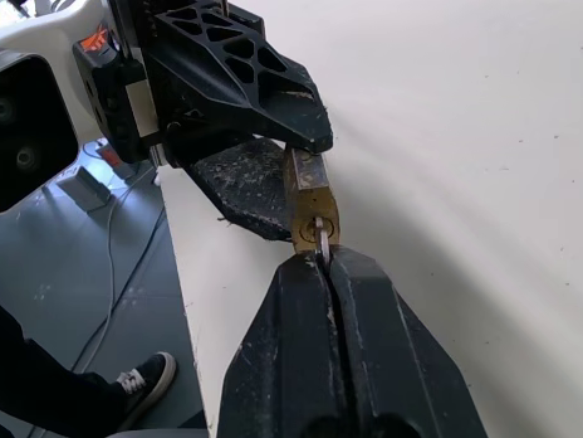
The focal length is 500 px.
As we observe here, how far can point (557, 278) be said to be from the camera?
0.182 meters

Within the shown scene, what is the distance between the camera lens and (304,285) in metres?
0.077

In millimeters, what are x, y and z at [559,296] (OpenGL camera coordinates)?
(94, -27, -177)

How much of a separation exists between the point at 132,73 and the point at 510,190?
6.38 inches

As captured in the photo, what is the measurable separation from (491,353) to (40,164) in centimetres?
16.4

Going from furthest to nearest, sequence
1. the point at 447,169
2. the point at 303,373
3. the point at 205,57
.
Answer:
1. the point at 447,169
2. the point at 205,57
3. the point at 303,373

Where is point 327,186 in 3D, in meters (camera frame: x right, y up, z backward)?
(0.007, 0.007, -0.103)

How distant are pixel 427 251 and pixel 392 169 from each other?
6.0 cm

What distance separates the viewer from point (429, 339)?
0.069m

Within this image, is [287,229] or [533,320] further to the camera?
[533,320]

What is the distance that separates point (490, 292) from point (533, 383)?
0.126 ft

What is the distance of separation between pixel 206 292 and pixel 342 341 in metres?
0.203

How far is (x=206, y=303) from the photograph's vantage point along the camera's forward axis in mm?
259

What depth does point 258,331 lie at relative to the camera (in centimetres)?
7.1

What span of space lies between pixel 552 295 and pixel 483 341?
0.030 m

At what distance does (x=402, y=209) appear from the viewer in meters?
0.238

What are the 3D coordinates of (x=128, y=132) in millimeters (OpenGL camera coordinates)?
(-53, 28, -158)

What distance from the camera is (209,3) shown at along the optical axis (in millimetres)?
142

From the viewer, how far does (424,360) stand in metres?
0.066

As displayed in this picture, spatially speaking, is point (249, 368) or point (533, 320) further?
point (533, 320)

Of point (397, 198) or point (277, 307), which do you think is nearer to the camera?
point (277, 307)

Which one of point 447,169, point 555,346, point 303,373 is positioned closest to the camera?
point 303,373

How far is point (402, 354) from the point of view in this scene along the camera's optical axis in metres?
0.065
